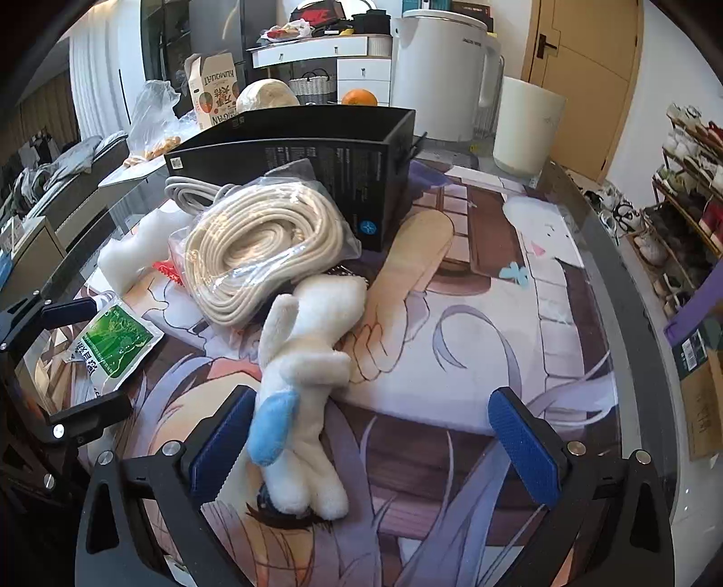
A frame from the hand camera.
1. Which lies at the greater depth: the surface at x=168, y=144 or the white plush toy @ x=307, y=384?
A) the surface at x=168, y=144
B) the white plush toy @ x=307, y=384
A
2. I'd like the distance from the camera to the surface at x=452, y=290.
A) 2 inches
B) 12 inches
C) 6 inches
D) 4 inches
C
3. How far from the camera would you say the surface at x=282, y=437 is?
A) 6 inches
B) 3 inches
B
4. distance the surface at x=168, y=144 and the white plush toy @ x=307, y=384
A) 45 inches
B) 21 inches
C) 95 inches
A
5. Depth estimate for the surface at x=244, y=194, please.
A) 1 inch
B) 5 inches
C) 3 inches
B
